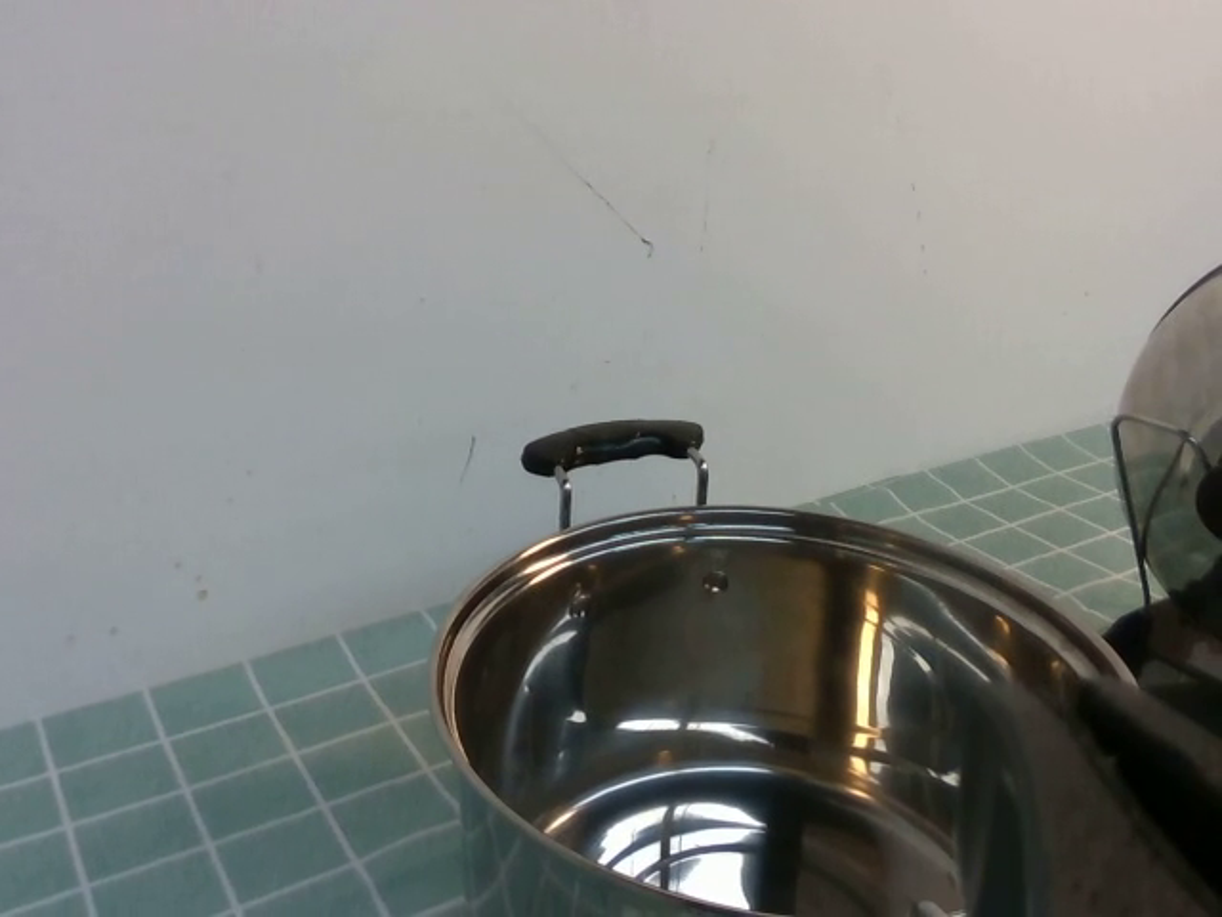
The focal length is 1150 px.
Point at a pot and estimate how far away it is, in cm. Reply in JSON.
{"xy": [707, 707], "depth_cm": 51.4}
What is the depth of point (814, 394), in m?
0.810
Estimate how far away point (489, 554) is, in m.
0.710
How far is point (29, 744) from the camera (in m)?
0.577
